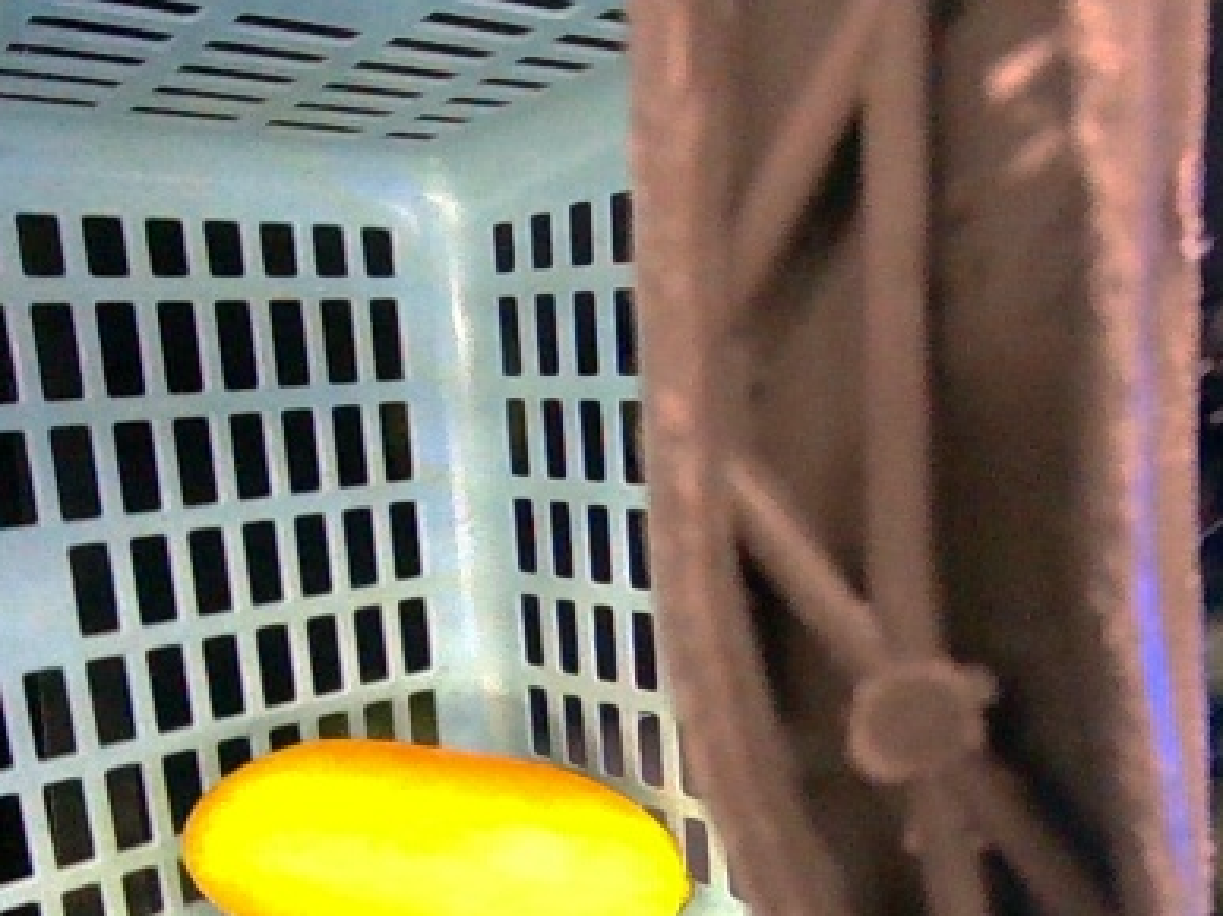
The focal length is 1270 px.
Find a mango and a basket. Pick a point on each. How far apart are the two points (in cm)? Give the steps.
Mango: at (437, 860), depth ≈ 28.6 cm
Basket: at (146, 48), depth ≈ 21.9 cm
Offset in the image plane ≈ 15.8 cm
Depth offset = 28.6 − 21.9 = 6.7 cm
Distance = √(offset in the image plane² + depth offset²) = √(15.8² + 6.7²) = 17.2 cm
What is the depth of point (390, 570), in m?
0.328
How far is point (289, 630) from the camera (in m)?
0.315
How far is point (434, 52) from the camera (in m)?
0.240
